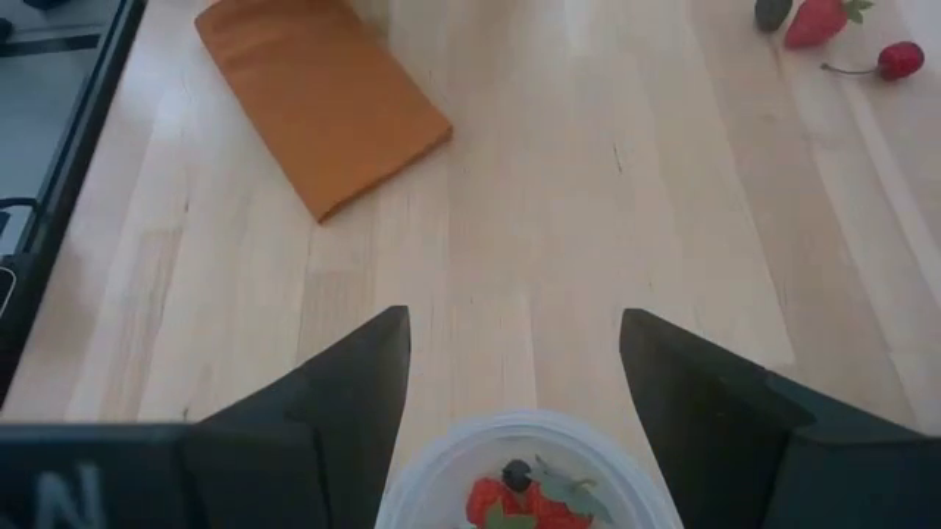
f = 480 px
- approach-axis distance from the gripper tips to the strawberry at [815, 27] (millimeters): 267
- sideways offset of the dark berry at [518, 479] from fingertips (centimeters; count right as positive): 1.2
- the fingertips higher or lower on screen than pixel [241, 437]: higher
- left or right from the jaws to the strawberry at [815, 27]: right
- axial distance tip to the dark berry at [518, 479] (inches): 3.2
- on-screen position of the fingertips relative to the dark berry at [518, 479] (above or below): above
